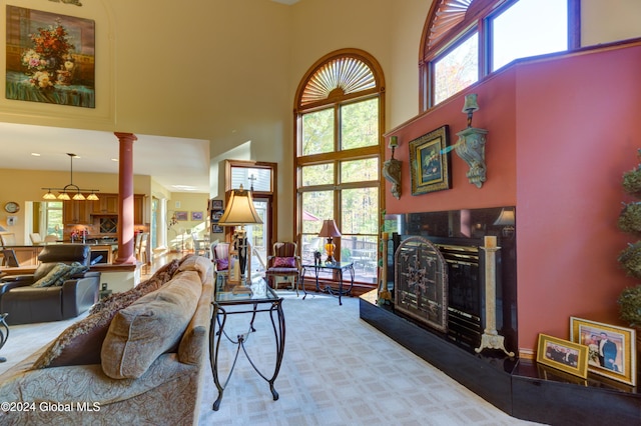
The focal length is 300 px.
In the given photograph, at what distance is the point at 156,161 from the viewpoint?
23.8 feet

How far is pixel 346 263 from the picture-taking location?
5.25 m

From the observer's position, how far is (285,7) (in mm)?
6180

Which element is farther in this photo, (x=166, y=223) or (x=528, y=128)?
(x=166, y=223)

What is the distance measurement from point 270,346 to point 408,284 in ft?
5.42

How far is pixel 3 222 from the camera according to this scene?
7.91 m

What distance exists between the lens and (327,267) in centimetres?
489

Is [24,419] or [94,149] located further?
[94,149]

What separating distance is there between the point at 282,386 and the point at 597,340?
2284mm

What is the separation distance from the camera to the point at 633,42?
2.09m

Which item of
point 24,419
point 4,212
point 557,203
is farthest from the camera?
point 4,212

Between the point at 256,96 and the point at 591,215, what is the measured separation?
5505 millimetres

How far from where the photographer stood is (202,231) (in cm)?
1395

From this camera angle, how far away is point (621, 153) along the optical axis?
2129 mm

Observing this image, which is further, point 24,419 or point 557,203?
point 557,203

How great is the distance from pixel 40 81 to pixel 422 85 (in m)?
5.97

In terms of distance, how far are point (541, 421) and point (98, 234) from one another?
1051cm

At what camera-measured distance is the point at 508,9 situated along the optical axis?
3.26 metres

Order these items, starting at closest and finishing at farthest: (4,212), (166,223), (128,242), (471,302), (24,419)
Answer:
(24,419), (471,302), (128,242), (4,212), (166,223)

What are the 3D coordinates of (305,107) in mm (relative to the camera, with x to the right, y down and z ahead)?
(-293, -2129, 6004)

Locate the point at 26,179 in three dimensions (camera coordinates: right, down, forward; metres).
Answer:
(-8.02, -0.92, 8.13)

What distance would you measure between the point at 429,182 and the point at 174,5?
220 inches

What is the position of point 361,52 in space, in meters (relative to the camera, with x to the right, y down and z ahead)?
(0.73, -2.91, 5.39)
